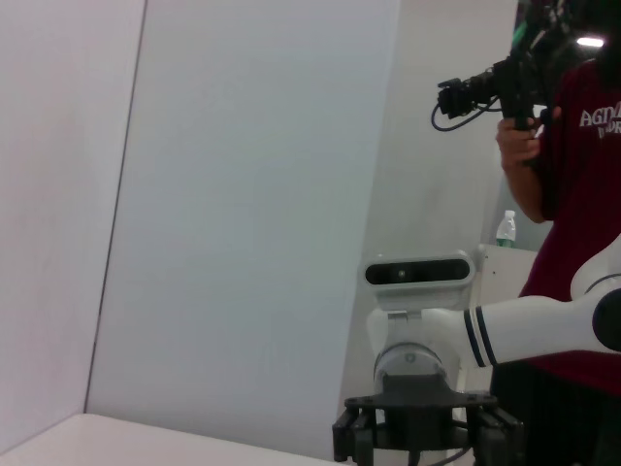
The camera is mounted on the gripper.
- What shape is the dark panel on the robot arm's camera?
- A long rounded rectangle
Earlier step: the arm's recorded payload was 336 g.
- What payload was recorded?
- 336 g
- The point at [179, 273] or the point at [441, 51], farther from camera?
- the point at [441, 51]
- For this image, determine the depth of the point at [49, 55].
- 68.1 cm
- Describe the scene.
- A white robot arm with a dark gripper reaches in from the right, in front of pale wall panels and above a white surface. Behind it, someone in a maroon top holds a black device with a cable, and their face is out of view.
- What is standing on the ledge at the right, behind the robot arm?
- A clear plastic bottle
- Report the depth value at the dark red shirt near [581, 194].
- 106.5 cm
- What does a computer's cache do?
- It keeps frequently used data close at hand so it can be accessed faster.
